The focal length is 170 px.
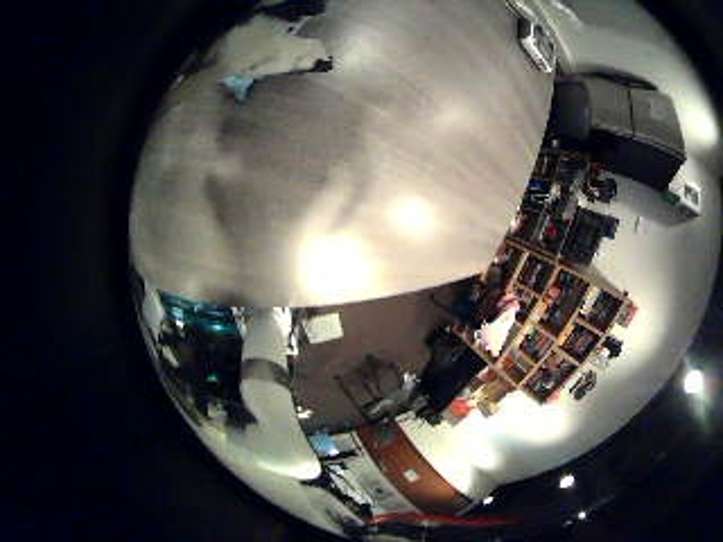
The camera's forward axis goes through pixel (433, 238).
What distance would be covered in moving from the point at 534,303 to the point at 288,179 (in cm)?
223.2

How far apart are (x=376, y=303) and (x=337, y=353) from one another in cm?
65.4

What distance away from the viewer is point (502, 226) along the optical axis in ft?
1.555

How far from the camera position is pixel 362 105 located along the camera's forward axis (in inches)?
6.66

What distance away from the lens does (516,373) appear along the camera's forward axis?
162.2cm

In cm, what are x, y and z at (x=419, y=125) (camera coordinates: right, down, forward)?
(-2.2, -17.0, 22.5)

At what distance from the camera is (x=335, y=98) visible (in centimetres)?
14.7

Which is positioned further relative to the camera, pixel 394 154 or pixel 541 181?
pixel 541 181

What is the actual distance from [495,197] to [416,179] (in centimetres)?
23.1

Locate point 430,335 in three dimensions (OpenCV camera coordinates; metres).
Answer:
(-0.042, 1.214, 1.950)

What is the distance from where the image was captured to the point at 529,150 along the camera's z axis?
0.426m

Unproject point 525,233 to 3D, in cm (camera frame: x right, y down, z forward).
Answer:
(113.2, -6.1, 194.0)

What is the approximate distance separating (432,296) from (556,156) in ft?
7.287

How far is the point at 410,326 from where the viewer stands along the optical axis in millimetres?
1641

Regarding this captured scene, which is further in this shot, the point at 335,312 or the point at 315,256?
the point at 335,312

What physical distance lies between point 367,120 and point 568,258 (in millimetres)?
1960

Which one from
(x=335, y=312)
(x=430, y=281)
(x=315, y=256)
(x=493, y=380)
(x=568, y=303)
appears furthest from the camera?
(x=493, y=380)

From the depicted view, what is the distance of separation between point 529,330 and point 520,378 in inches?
27.05

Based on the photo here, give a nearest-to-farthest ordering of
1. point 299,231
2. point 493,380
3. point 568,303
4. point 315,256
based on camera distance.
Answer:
point 299,231 → point 315,256 → point 568,303 → point 493,380

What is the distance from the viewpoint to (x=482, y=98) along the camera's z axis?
26.5cm

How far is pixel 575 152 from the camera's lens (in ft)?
4.298

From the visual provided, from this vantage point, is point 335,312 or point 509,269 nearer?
point 335,312

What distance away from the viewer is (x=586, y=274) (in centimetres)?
133.5
